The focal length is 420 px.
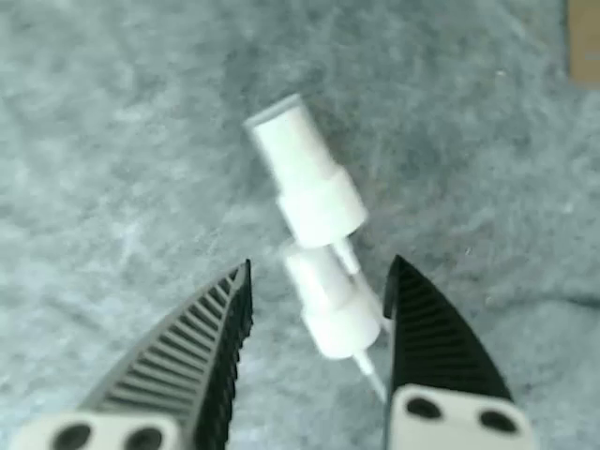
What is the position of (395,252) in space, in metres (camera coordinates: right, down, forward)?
(0.034, 0.009, 0.151)

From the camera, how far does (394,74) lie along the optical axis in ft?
0.405

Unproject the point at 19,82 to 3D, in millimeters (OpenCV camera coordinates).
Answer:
(-82, -42, 124)

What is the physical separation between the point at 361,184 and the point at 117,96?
0.260 ft

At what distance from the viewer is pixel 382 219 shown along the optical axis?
5.70 inches

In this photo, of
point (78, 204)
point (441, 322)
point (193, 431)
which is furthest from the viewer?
point (78, 204)

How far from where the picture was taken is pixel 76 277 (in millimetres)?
152

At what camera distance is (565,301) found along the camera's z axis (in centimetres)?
15.9

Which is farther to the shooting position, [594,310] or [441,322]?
[594,310]

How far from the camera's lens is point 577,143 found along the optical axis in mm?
132

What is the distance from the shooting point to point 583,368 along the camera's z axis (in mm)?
172

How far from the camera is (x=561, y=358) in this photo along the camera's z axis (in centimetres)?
17.0

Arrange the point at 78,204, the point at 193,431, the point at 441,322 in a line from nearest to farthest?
the point at 193,431, the point at 441,322, the point at 78,204

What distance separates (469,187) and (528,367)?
85 mm

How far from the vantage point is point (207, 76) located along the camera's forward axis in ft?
0.402

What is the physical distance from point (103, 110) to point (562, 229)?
0.154m

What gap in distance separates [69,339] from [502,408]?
15.4 cm

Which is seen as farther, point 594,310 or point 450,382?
point 594,310

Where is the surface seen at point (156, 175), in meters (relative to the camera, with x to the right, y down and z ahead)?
(-0.046, -0.017, 0.136)

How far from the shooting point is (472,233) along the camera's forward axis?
14.7 cm

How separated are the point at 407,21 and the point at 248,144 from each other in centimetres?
5.7

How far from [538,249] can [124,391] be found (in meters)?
0.138

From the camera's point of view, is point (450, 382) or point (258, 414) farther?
point (258, 414)
